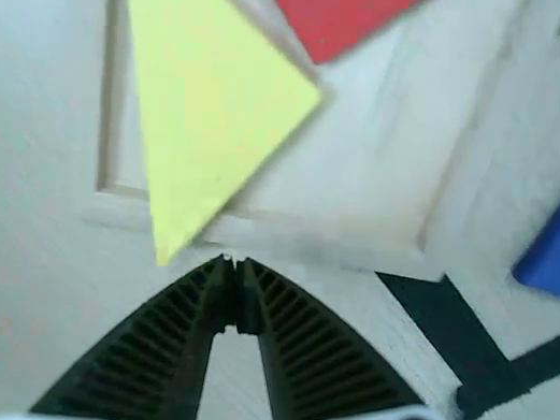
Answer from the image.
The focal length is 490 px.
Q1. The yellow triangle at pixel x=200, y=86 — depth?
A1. 13.6cm

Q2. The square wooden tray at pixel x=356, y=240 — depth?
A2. 15.9cm

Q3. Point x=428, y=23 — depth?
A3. 13.0cm

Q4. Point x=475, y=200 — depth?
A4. 15.4cm

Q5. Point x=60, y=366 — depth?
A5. 18.1cm

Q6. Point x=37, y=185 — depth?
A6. 15.0cm

